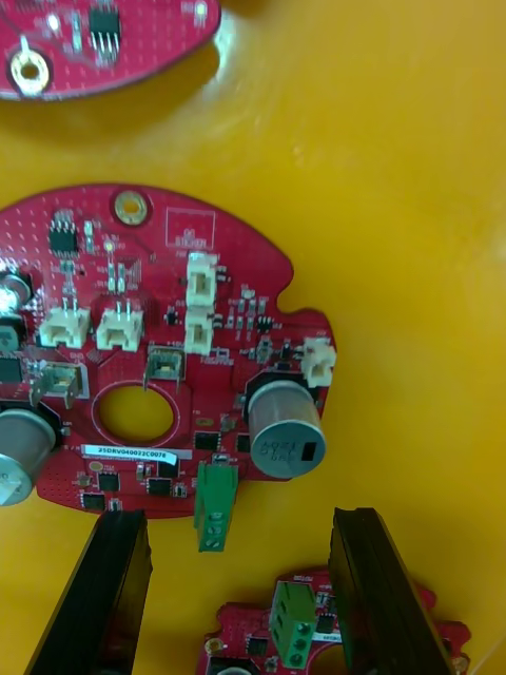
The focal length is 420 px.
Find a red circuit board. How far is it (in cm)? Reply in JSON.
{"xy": [158, 348], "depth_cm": 9.2}
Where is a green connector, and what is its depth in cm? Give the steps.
Location: (214, 505)
Endpoints: (210, 552), (220, 456)
Span in the image = √((220 − 210)² + (552 − 456)²) = 97 px
Physical span ≈ 2.4 cm
Depth = focal length × physical span / span in the image = 420 × 2.4 / 97 = 10.4 cm
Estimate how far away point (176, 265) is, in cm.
8.4
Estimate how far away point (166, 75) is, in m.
0.084
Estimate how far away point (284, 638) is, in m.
0.118
